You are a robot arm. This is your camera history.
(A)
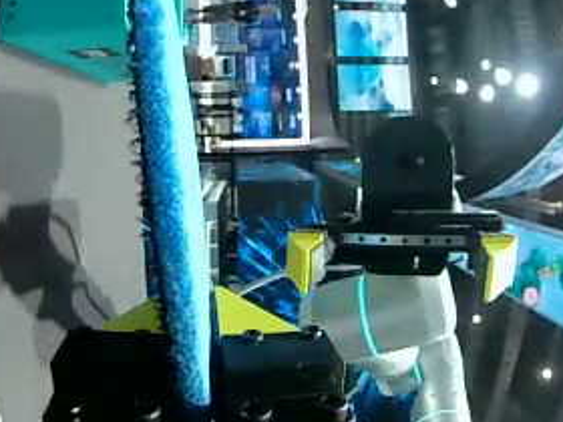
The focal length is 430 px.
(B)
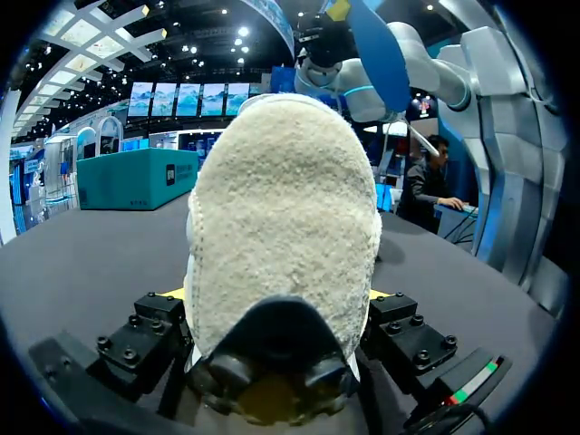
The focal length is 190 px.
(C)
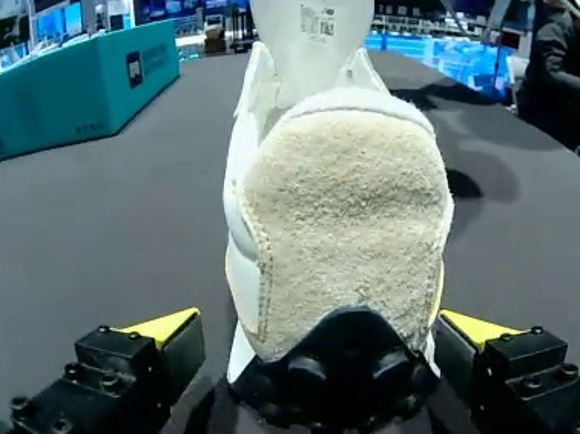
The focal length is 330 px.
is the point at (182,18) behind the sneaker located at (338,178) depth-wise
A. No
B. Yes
B. Yes
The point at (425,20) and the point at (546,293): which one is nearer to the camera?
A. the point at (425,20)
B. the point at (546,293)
B. the point at (546,293)
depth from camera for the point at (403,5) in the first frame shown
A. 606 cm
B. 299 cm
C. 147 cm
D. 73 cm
A. 606 cm
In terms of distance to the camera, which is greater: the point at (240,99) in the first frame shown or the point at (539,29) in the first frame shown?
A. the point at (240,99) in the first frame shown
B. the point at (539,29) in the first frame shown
A. the point at (240,99) in the first frame shown
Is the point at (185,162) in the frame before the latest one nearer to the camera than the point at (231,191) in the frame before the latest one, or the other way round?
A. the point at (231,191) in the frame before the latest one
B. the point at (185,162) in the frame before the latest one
A. the point at (231,191) in the frame before the latest one
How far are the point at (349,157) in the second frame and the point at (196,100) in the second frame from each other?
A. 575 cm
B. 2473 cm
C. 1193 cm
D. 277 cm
A. 575 cm
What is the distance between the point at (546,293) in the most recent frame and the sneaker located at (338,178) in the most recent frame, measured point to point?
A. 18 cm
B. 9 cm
A. 18 cm
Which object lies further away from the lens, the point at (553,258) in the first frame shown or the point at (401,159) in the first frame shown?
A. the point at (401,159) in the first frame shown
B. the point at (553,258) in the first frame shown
B. the point at (553,258) in the first frame shown
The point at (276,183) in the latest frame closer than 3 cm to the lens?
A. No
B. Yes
A. No
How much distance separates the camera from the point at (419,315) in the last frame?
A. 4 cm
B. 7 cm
B. 7 cm
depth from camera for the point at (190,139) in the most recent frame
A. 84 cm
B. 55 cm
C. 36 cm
C. 36 cm
